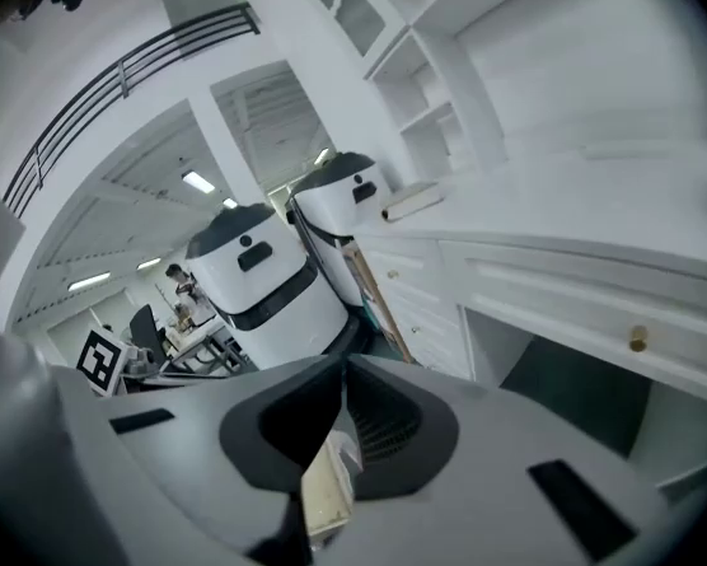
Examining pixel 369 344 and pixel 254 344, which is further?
pixel 369 344

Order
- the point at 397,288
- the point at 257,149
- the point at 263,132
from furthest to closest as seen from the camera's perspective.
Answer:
1. the point at 257,149
2. the point at 263,132
3. the point at 397,288

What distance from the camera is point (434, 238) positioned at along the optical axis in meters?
0.331

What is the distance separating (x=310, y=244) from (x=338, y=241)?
0.291m

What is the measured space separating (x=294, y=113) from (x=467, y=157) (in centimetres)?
325.6

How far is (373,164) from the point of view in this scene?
1.019m

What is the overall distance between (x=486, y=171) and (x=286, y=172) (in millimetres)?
6076

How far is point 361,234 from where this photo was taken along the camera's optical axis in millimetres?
602

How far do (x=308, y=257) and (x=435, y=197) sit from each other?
764 millimetres

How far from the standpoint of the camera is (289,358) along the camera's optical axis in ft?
2.995

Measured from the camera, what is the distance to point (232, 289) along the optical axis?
2.513ft

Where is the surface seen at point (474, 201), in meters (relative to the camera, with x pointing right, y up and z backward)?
(0.254, 0.163, -0.341)

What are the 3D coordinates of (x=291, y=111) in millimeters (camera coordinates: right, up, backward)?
(-983, 2769, -2314)

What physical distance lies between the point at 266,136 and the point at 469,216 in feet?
13.186

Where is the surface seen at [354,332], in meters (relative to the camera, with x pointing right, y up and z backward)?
(0.005, -0.297, -1.141)

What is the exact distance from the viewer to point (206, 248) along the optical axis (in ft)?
2.266

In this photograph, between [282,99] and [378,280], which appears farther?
[282,99]

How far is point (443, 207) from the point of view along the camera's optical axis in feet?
1.302

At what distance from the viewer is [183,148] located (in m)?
1.774

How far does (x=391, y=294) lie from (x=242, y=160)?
164.5cm

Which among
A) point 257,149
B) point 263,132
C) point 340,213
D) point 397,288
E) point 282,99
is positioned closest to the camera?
point 397,288

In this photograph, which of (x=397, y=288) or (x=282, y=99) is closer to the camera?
(x=397, y=288)

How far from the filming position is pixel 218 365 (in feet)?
5.722
